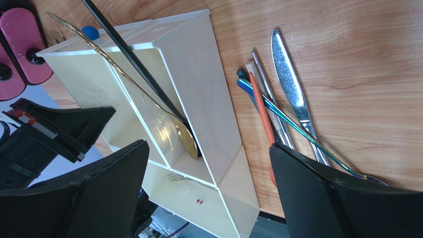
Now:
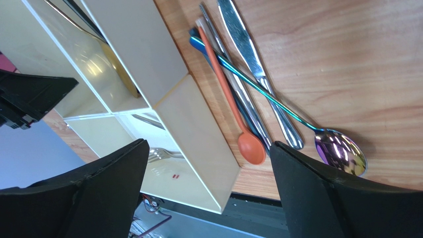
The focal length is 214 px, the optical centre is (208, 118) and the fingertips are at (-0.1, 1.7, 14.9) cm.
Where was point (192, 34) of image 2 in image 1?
[240, 76]
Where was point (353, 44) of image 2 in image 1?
[411, 108]
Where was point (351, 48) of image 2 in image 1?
[408, 112]
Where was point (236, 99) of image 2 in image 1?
[275, 135]
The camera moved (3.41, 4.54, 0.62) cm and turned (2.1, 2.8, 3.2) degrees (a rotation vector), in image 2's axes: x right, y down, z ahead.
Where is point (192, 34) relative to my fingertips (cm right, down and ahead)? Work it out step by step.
Match in image 1: (240, 76)
Lens distortion: small
Corrected for the turn = (240, 76) rotated by (-2.1, -2.8, -3.2) degrees = (227, 83)
Parallax in y = 83 - 34 = 49 px
Pixels from centre = 83 - 118 = -35 px
Depth = (focal length * move down - pixels from centre * move ahead) / parallax = (214 * 4.54 - (-35) * 0.62) / 49 = (971.56 - (-21.7)) / 49 = 993.26 / 49 = 20.3 cm
Right of the camera = (x - centre x) * depth / focal length = (192 - 208) * 20.3 / 214 = -1.5 cm
Down from the camera = (y - centre y) * depth / focal length = (34 - 118) * 20.3 / 214 = -8.0 cm
From the fingertips = (right, down, depth) - fingertips = (-1.5, -8.0, 20.3) - (-0.1, 1.7, 14.9) = (-1.4, -9.7, 5.4) cm
Is that point where the fingertips would close? no
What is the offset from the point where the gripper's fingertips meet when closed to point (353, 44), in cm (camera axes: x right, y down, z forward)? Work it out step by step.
Match in image 1: (411, 108)
Lens distortion: small
Corrected for the turn = (411, 108) rotated by (-2.1, -2.8, -3.2) degrees = (391, 106)
Parallax in y = 106 - 44 = 62 px
Pixels from centre = 106 - 118 = -12 px
Depth = (focal length * move down - pixels from centre * move ahead) / parallax = (214 * 4.54 - (-12) * 0.62) / 62 = (971.56 - (-7.44)) / 62 = 979 / 62 = 15.8 cm
Right of the camera: about 10.8 cm
Down from the camera: about -5.6 cm
From the fingertips = (right, down, depth) - fingertips = (10.8, -5.6, 15.8) - (-0.1, 1.7, 14.9) = (10.9, -7.3, 0.9) cm
Is that point where the fingertips would close? no
